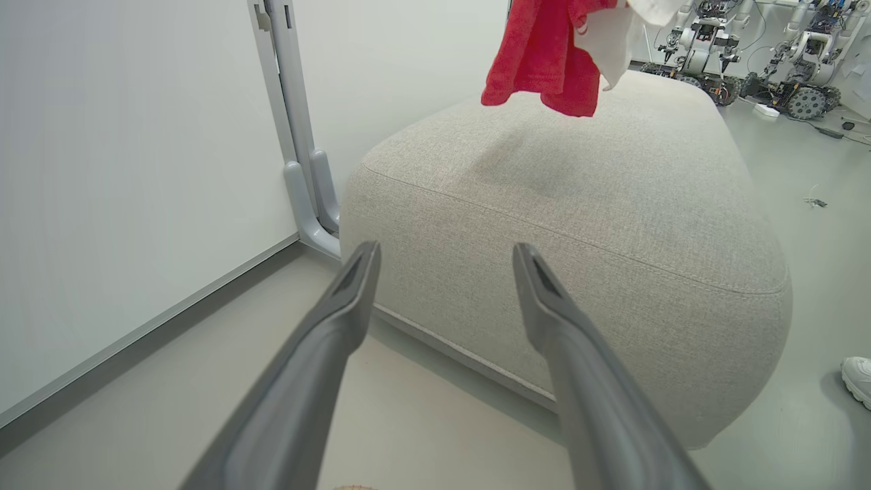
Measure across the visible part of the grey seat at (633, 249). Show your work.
Real span ≈ 50.7 cm
Edge pixels: (355, 167), (792, 297)
Span in the image = sqrt((792 - 355)^2 + (297 - 167)^2) = 456 px
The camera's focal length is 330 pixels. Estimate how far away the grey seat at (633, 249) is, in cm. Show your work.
Distance from the camera = focal length * real span / span in the image = 330 * 50.7 / 456 = 36.7 cm
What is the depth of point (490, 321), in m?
0.41
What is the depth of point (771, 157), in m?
1.49
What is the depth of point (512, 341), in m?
0.41
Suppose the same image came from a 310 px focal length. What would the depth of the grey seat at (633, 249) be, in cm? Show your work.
Distance from the camera = focal length * real span / span in the image = 310 * 50.7 / 456 = 34.5 cm
